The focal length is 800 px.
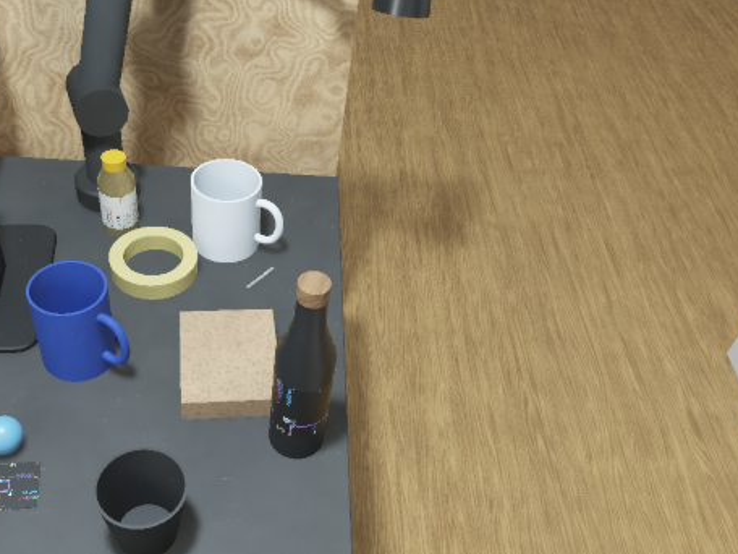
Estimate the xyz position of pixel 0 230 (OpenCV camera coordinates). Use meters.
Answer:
(-0.481, -0.061, 1.016)

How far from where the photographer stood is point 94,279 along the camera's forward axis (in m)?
0.866

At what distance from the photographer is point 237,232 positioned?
1.014 meters

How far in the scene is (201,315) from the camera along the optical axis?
929mm

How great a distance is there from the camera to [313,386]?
75.8 cm

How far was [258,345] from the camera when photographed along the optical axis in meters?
0.907

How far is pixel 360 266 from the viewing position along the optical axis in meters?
1.997

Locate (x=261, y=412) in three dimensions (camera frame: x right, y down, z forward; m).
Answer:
(-0.118, 0.148, 0.868)

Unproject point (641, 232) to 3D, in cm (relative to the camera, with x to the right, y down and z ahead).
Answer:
(72.3, -11.6, 224.1)

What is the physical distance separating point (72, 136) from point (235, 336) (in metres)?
0.588

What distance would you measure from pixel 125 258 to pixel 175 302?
9.6 cm

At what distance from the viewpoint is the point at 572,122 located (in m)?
2.606

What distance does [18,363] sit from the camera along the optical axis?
87.8cm

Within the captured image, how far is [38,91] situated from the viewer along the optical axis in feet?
4.052
